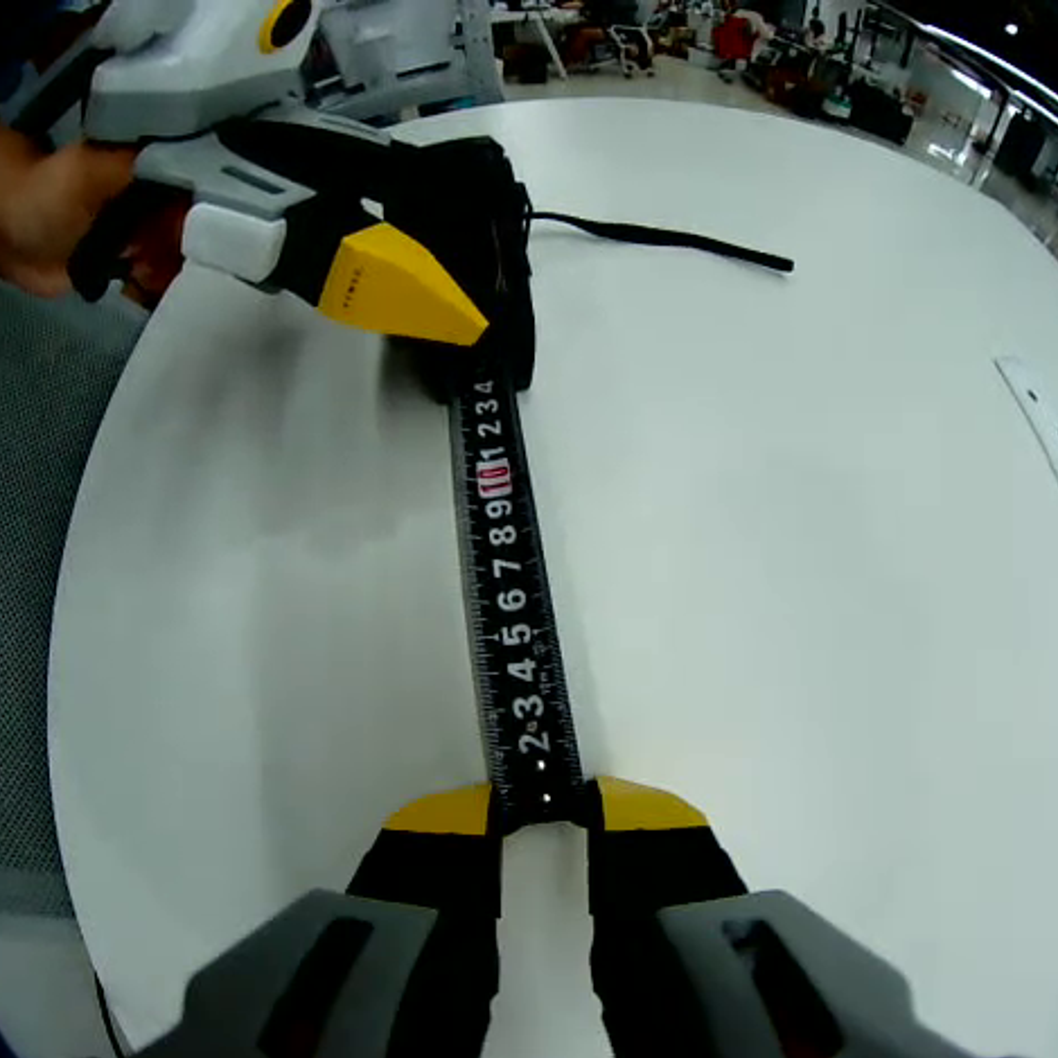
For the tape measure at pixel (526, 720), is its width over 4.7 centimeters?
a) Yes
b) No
b
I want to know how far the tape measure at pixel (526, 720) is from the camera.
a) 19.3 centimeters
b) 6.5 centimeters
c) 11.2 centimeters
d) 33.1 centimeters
c
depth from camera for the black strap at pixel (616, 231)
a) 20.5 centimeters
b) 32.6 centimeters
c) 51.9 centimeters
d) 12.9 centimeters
a
